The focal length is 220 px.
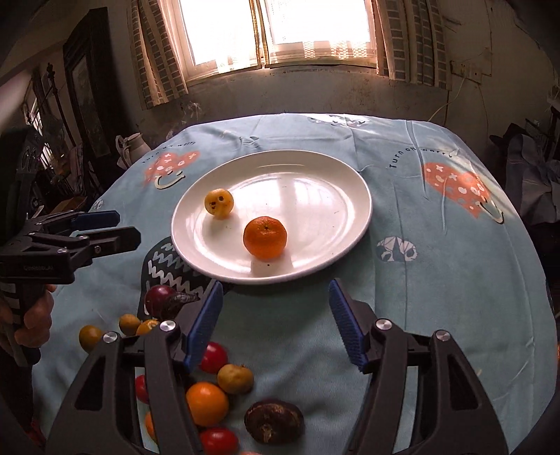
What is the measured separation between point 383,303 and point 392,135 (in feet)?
1.230

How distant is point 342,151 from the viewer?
13.83 inches

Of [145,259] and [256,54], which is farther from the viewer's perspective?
[256,54]

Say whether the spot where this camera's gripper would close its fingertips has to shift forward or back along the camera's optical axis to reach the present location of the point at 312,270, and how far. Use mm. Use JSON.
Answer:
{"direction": "forward", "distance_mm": 47}

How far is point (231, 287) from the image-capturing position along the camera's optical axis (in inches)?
8.45

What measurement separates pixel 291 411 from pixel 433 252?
0.203m

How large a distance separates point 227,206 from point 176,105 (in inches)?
47.45

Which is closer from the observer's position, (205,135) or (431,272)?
(431,272)

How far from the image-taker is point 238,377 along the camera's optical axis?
13.4cm

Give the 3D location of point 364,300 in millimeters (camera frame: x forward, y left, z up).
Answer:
(171, -77, -64)

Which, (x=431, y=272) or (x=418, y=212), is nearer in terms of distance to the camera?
(x=431, y=272)

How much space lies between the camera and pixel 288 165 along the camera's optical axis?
1.110 ft

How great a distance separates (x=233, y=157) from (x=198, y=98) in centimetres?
93.3

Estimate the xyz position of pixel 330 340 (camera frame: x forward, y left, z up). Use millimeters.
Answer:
(152, -42, -89)

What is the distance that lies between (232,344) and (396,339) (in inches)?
5.94

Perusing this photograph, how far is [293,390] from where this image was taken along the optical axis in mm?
129

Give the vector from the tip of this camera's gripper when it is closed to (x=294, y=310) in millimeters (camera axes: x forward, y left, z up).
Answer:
(55, -15, -38)

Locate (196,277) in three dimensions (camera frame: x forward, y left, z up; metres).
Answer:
(0.226, 0.091, -0.055)

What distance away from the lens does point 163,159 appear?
457mm

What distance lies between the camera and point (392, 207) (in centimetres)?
24.2

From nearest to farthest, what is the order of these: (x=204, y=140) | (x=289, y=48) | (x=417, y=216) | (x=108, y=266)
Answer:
(x=417, y=216) < (x=108, y=266) < (x=204, y=140) < (x=289, y=48)

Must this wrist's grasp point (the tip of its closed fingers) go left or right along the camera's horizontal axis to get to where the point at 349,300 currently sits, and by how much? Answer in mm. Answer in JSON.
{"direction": "right", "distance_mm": 33}

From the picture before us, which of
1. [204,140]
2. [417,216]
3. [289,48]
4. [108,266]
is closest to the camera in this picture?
[417,216]

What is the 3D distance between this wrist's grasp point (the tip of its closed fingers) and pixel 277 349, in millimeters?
73

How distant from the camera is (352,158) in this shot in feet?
1.069

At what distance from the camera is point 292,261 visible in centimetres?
21.7

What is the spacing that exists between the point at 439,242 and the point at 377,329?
0.191 m
